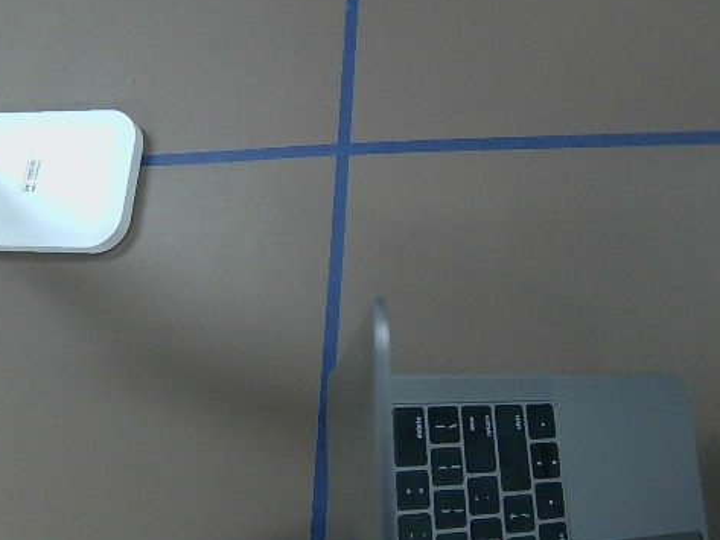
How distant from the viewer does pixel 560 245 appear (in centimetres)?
49.2

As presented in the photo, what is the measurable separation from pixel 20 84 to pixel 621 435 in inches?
22.01

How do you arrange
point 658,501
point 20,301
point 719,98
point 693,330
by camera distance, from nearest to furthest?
point 658,501 < point 693,330 < point 719,98 < point 20,301

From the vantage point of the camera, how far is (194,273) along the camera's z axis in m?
0.533

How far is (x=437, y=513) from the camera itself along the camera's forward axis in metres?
0.339

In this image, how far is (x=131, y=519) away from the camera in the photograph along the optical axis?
0.485 metres

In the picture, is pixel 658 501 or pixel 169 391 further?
pixel 169 391

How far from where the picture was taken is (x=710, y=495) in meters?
0.430

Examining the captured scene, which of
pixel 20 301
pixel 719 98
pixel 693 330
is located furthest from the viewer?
pixel 20 301

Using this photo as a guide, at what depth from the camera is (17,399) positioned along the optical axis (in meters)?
0.527

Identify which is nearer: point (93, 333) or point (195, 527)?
point (195, 527)

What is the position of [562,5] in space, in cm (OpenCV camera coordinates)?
(15.2, -20.0, 54.7)

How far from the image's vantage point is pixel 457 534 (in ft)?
1.113

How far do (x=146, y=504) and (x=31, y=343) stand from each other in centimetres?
16.1

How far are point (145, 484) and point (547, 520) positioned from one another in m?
0.282

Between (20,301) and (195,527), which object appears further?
(20,301)

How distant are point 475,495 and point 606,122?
29.6cm

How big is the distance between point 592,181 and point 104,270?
0.371 meters

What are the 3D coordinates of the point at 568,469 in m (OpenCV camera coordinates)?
(0.107, 0.103, 0.368)

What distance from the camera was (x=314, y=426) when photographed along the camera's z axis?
48.2cm

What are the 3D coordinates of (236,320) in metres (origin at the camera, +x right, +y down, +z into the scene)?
(-0.091, 0.037, 0.515)

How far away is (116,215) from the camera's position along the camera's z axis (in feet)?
1.784

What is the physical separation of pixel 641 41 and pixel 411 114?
17.2 cm
